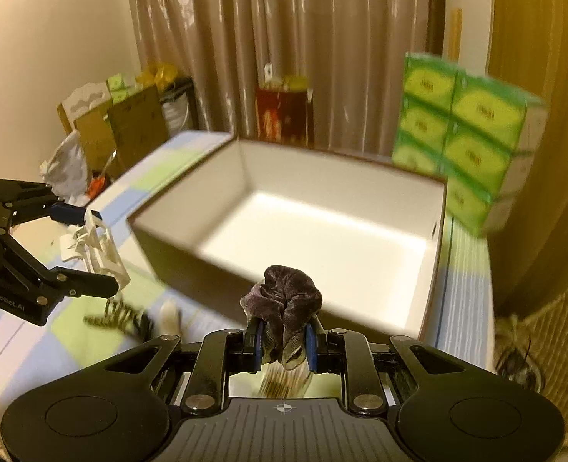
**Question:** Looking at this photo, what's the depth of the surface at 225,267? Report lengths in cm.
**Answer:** roughly 25 cm

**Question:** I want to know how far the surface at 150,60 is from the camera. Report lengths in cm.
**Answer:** roughly 158 cm

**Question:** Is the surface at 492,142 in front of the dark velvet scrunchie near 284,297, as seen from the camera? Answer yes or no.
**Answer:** no

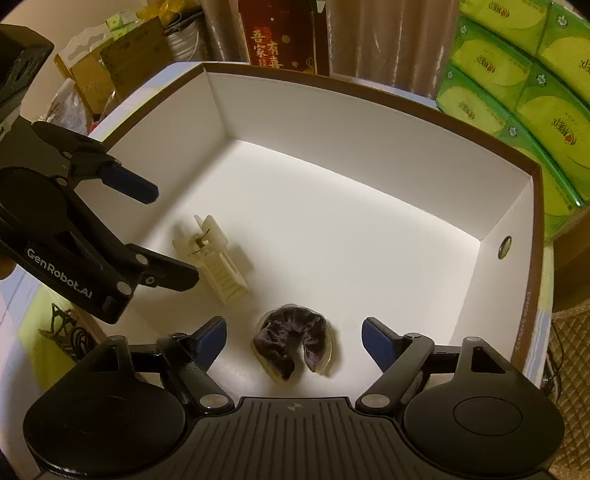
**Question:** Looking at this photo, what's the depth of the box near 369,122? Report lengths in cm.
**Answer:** roughly 21 cm

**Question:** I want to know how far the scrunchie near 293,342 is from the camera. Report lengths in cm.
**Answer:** roughly 20 cm

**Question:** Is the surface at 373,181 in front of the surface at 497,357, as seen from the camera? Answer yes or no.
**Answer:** no

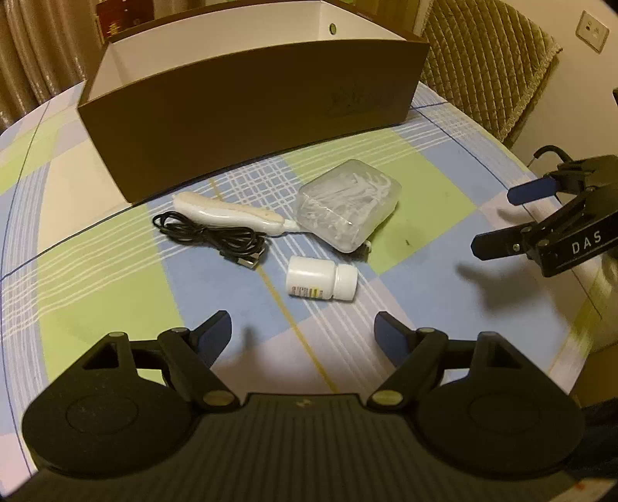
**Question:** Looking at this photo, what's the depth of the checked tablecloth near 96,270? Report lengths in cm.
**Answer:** roughly 21 cm

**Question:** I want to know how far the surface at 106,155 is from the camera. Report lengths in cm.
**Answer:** roughly 19 cm

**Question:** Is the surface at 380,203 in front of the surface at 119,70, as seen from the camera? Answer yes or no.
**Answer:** yes

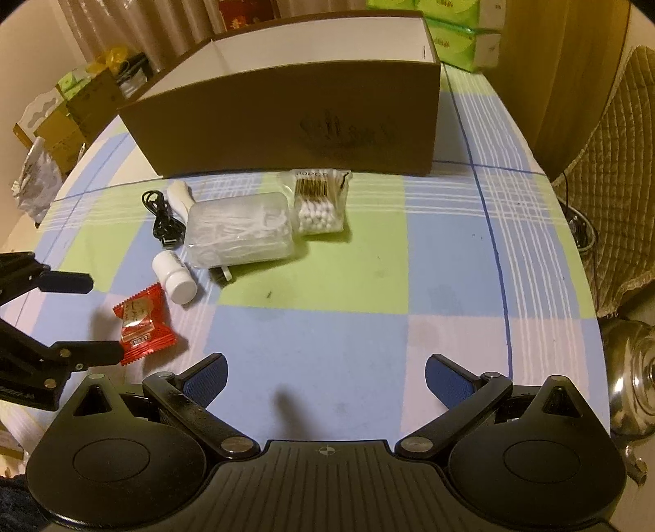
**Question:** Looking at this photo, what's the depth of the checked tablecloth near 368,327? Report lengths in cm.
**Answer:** roughly 21 cm

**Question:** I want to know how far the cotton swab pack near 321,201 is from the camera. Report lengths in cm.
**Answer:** roughly 24 cm

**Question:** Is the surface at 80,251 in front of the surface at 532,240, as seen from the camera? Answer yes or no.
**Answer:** no

